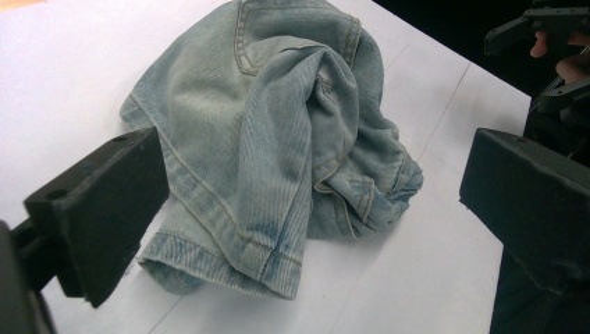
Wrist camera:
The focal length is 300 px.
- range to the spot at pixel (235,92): 21.4 centimetres
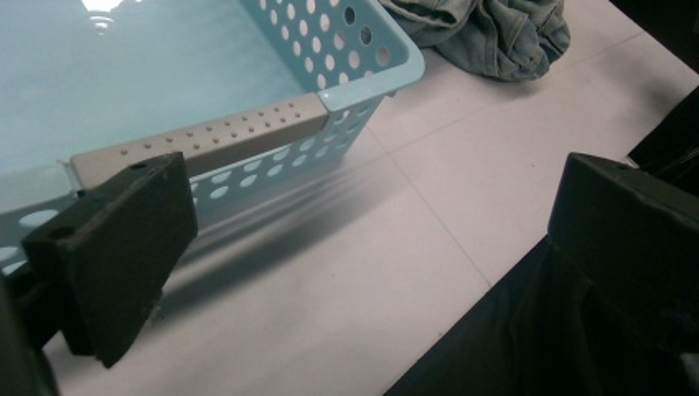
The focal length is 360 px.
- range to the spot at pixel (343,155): 22.9 centimetres
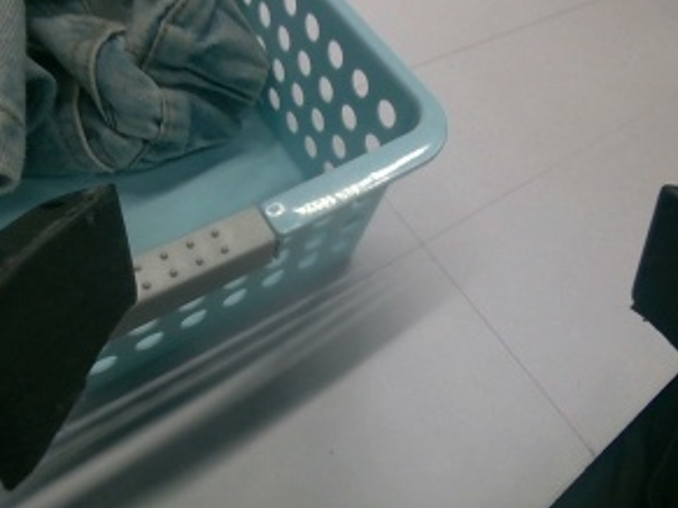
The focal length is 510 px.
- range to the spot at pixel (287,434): 17.4 centimetres
